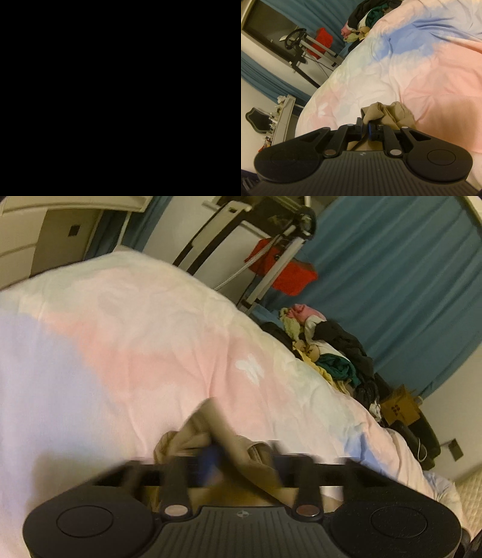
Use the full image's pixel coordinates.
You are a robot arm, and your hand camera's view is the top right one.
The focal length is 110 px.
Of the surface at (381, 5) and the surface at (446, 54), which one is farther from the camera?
The surface at (381, 5).
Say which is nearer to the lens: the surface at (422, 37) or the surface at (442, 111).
The surface at (442, 111).
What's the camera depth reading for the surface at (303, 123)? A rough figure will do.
Approx. 0.49 m.
